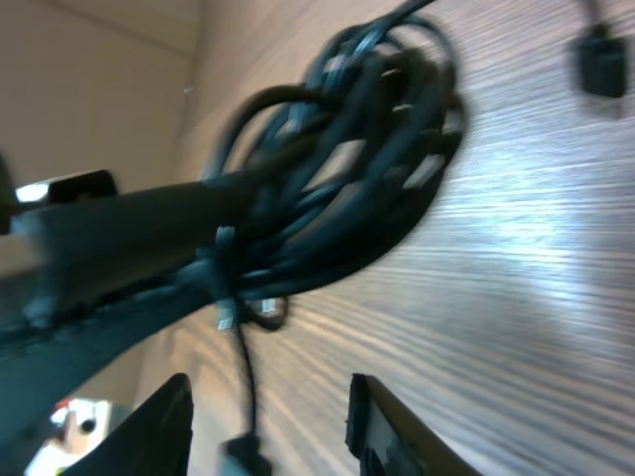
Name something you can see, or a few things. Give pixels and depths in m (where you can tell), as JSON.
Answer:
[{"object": "wood-grain table", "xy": [573, 304], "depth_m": 0.166}, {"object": "cables", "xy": [367, 146]}, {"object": "small black plug", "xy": [602, 65], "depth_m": 0.171}]

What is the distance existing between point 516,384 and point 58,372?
16.5 centimetres

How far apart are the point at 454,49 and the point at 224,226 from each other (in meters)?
0.195

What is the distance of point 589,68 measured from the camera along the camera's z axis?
0.175 metres

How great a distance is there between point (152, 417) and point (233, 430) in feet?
1.171

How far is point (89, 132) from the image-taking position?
2.325ft

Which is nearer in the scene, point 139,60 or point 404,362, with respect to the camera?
point 404,362

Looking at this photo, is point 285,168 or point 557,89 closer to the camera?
point 285,168

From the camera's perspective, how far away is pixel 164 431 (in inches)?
2.70

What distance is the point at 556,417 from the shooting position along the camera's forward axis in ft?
0.539

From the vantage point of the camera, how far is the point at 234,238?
0.336 ft

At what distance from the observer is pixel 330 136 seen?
11.3 centimetres

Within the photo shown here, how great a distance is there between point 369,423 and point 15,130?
79.1 centimetres

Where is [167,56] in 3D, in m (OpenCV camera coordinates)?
(-0.281, -0.340, 0.775)

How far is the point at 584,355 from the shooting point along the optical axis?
0.526ft

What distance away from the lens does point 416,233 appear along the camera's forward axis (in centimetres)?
23.8

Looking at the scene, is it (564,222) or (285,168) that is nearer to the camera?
(285,168)

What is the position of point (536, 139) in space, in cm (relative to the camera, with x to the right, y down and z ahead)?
(9.2, -4.2, 19.0)
